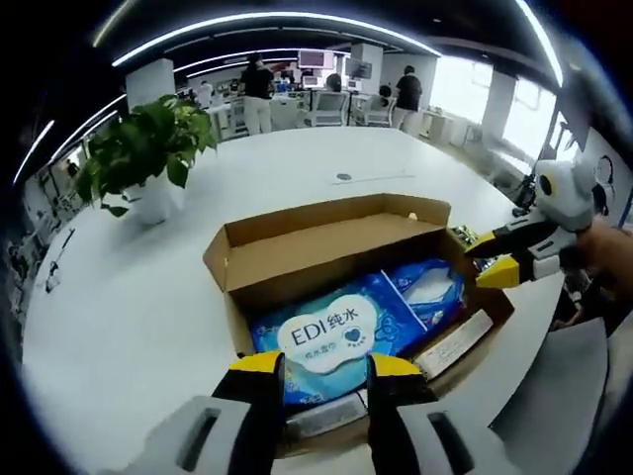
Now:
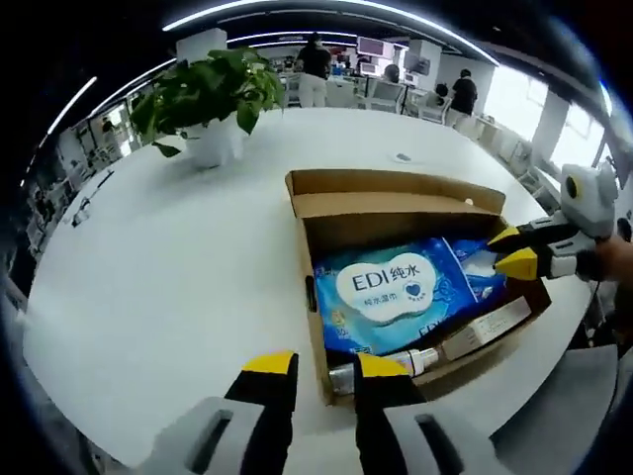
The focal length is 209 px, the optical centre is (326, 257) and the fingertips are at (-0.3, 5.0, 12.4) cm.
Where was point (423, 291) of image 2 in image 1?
[364, 335]
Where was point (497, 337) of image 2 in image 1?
[449, 366]
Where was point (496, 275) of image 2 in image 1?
[446, 297]
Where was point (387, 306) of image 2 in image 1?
[327, 356]
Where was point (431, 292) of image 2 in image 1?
[372, 333]
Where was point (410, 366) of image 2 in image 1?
[361, 405]
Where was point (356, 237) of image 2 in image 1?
[292, 289]
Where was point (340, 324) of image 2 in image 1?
[287, 378]
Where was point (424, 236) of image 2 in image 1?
[362, 272]
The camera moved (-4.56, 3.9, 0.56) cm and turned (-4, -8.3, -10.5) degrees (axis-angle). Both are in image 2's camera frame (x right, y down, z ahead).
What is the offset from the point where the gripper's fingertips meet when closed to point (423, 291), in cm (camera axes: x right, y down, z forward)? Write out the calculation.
Same point in image 1: (364, 335)
Lens distortion: too large to triangulate
Depth ≈ 19.6 cm
Right of the camera ≈ 10.0 cm
Down from the camera ≈ 3.6 cm
Offset = (right, down, depth) − fingertips = (10.0, 3.6, 19.6) − (-0.3, 5.0, 12.4) = (10.3, -1.4, 7.2) cm
Between the fingers? no
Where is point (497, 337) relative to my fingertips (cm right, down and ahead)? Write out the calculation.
Same point in image 1: (449, 366)
Lens distortion: too large to triangulate
Depth ≈ 14.8 cm
Right of the camera ≈ 17.4 cm
Down from the camera ≈ 8.3 cm
Offset = (right, down, depth) − fingertips = (17.4, 8.3, 14.8) − (-0.3, 5.0, 12.4) = (17.7, 3.3, 2.4) cm
Between the fingers? no
